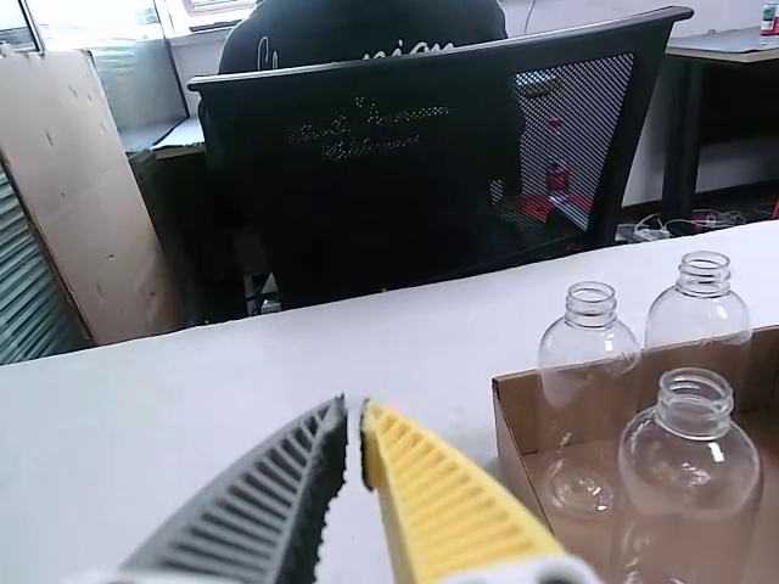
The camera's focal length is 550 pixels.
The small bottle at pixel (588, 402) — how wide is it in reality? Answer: 42 millimeters
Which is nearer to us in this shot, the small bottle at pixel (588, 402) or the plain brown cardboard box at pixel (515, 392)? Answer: The small bottle
